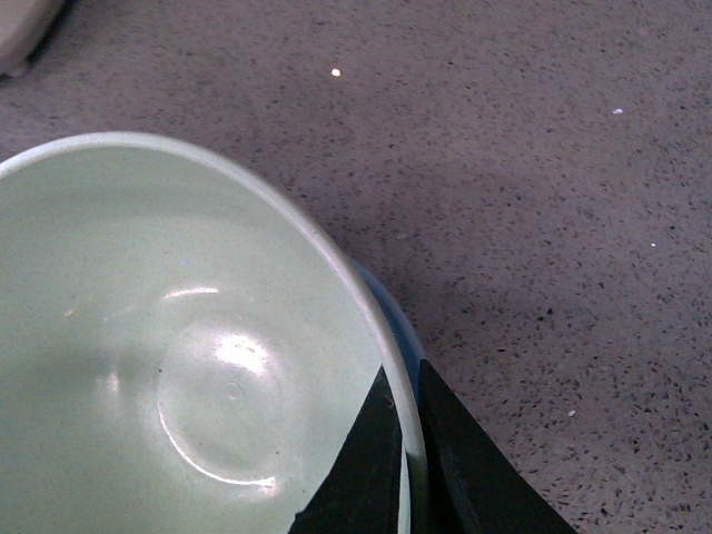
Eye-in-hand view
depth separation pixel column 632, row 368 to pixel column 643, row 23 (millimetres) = 51
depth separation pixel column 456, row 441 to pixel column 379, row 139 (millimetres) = 147
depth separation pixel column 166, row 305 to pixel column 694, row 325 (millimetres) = 43
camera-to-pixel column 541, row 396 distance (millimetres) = 177
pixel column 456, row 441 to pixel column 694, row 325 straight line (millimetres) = 164
